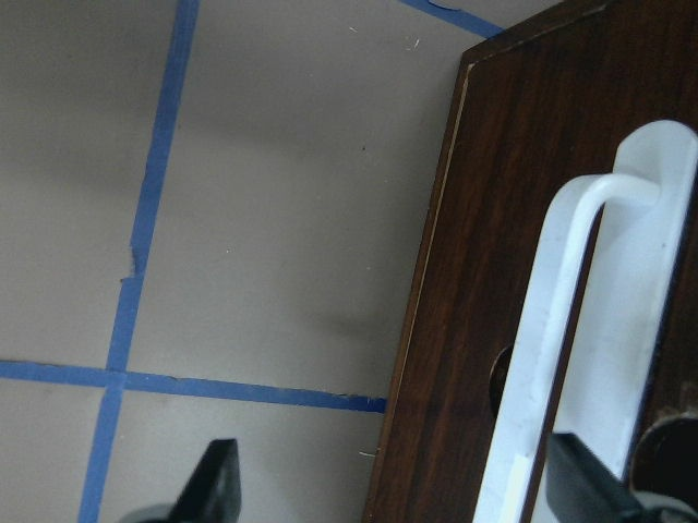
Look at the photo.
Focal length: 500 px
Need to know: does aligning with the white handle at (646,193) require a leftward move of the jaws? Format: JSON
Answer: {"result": false}
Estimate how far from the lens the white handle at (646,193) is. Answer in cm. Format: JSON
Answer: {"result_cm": 15.4}
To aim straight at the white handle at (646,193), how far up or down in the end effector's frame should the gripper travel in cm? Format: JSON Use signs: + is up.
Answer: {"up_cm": 8.0}
